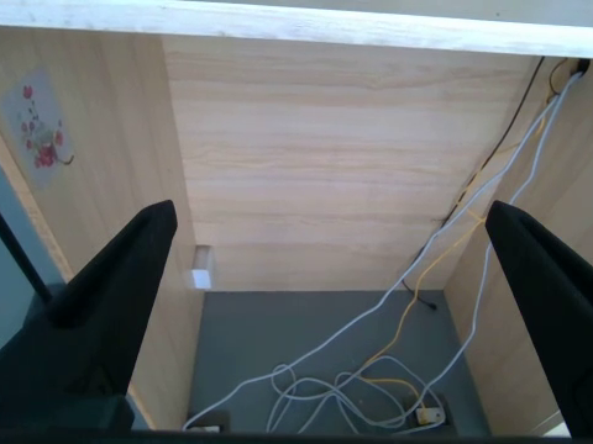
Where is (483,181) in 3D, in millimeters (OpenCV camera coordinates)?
(477, -100, 1048)

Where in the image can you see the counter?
(279,15)

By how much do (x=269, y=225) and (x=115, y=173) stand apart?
576 mm

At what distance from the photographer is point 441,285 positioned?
1.345m

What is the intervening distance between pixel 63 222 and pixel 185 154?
52.2 centimetres

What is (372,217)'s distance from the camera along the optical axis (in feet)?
3.672

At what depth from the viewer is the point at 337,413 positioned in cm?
110.5

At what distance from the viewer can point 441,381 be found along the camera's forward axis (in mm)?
1179

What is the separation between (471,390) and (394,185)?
639 millimetres

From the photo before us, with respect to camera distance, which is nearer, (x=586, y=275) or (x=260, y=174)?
(x=586, y=275)

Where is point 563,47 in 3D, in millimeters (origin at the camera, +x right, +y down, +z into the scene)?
(124, -81, 191)

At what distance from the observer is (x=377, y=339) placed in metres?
1.239

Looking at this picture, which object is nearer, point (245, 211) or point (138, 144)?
point (138, 144)

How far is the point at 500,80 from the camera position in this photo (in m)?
0.867

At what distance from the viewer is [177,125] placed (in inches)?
34.57

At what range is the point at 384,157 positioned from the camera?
3.227ft

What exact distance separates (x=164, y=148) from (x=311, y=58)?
331 mm

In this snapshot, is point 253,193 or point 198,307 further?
point 198,307
